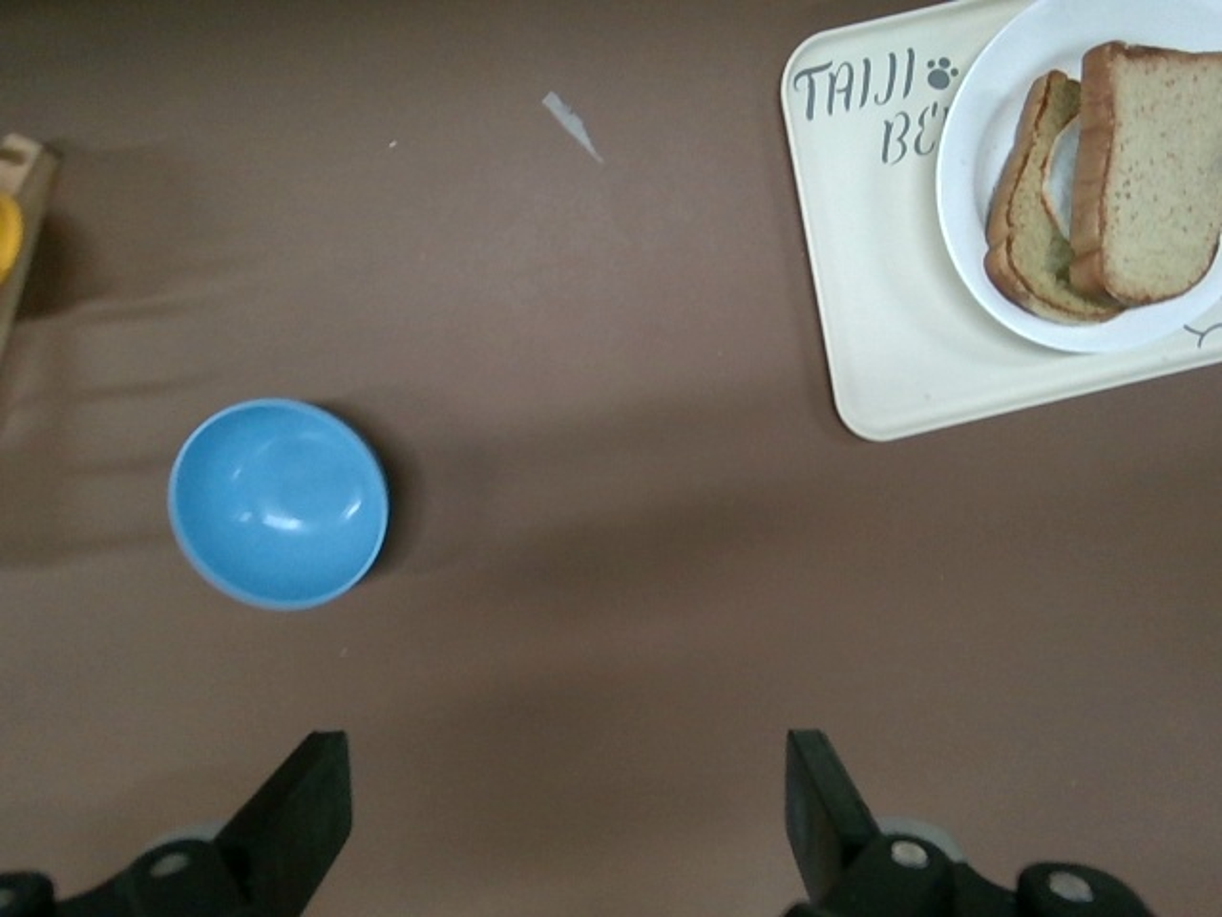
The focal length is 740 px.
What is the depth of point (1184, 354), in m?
0.513
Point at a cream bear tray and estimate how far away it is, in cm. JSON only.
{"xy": [923, 362], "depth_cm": 50.9}
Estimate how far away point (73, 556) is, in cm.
51.5
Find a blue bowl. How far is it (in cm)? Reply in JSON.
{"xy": [277, 491], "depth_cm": 49.7}
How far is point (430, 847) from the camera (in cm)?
56.7
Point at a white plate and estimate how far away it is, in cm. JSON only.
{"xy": [1051, 37], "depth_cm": 47.0}
